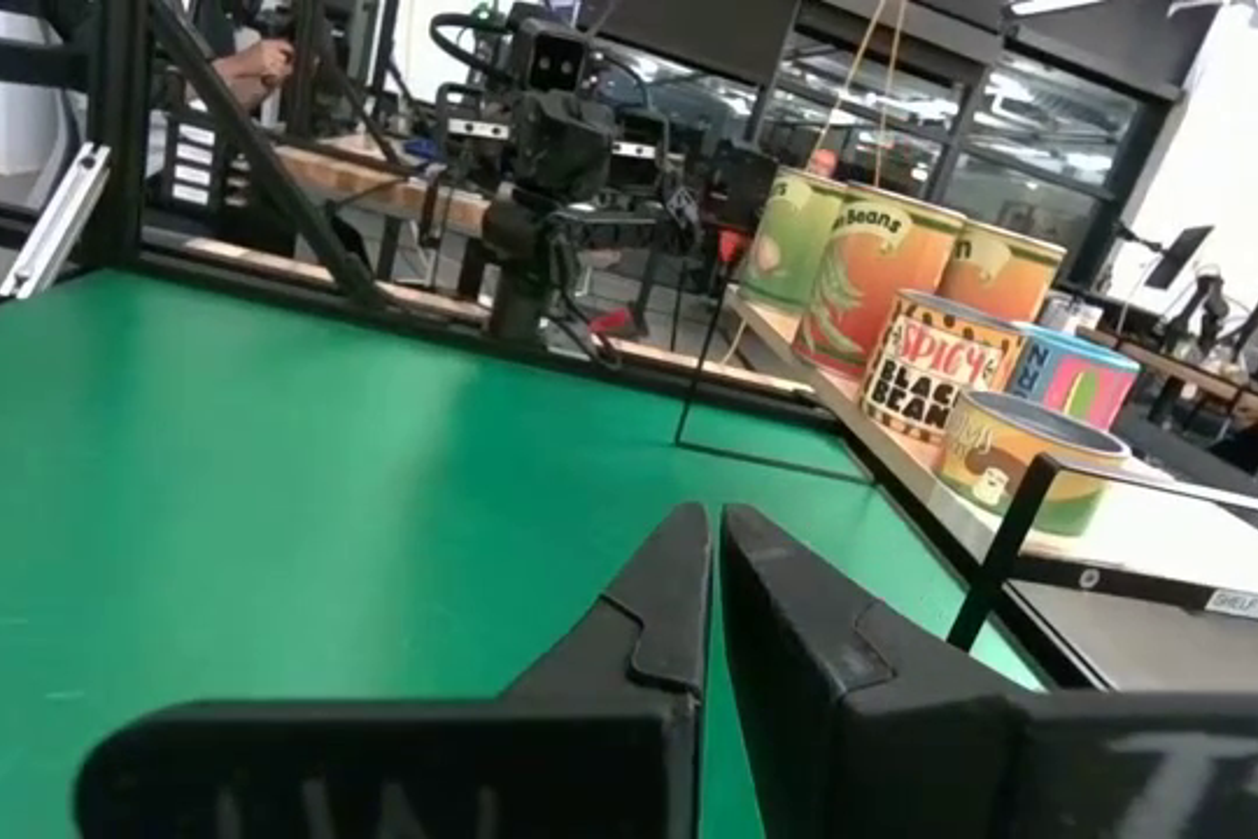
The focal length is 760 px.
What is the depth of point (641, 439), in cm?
65.7
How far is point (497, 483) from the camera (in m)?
0.50
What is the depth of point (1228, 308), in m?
3.40
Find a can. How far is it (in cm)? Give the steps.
Pixel: (779, 269)
Endpoints: (766, 303), (815, 177)
Size in the image = √((815 − 766)² + (303 − 177)²) = 135 px
Physical size ≈ 9.5 cm
Depth = focal length × physical size / size in the image = 760 × 9.5 / 135 = 53.5 cm
